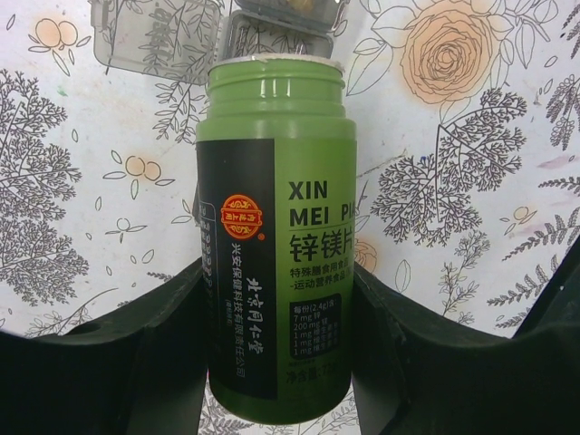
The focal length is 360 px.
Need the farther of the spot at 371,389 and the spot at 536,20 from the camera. spot at 536,20
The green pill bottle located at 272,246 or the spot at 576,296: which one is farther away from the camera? spot at 576,296
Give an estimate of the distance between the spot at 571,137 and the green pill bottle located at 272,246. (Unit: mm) 165
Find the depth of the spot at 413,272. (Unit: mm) 194
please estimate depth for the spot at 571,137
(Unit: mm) 167
